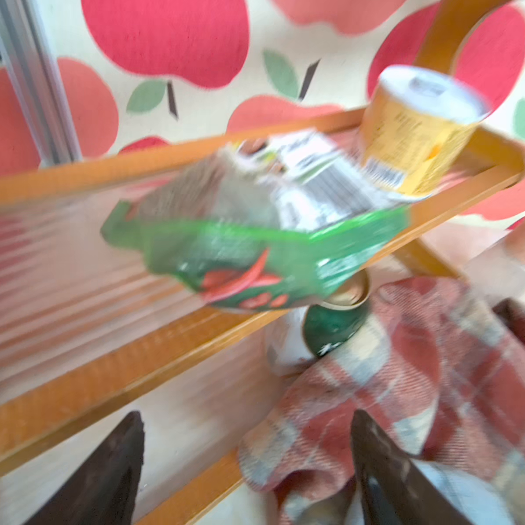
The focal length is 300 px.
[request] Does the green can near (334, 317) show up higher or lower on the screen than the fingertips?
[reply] Higher.
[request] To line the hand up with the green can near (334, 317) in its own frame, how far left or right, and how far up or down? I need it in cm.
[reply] Right 5.4 cm / down 2.8 cm.
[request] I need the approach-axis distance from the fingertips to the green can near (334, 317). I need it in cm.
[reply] 8.8 cm.
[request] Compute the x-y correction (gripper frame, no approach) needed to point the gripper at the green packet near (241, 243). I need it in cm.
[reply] Left 0.2 cm / up 5.1 cm.
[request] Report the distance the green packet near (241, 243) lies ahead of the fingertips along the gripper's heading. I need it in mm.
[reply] 18 mm.
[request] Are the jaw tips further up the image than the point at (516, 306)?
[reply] No.
